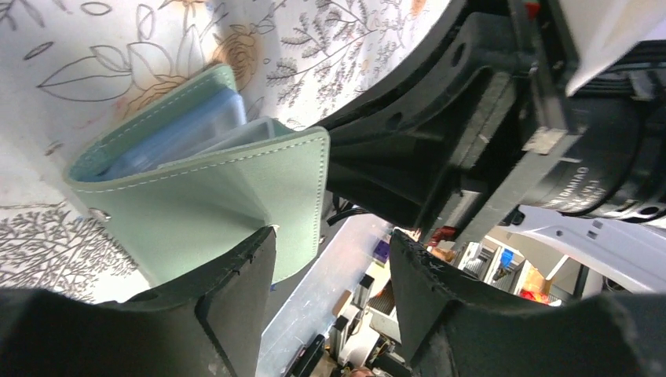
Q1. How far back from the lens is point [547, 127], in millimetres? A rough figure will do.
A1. 85

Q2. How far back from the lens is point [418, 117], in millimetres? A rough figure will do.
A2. 115

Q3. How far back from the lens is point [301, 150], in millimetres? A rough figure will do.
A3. 119

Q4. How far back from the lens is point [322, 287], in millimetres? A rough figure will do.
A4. 471

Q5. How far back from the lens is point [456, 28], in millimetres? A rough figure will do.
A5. 114

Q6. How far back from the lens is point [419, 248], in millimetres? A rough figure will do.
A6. 117

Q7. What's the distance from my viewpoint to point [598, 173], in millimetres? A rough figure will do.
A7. 117

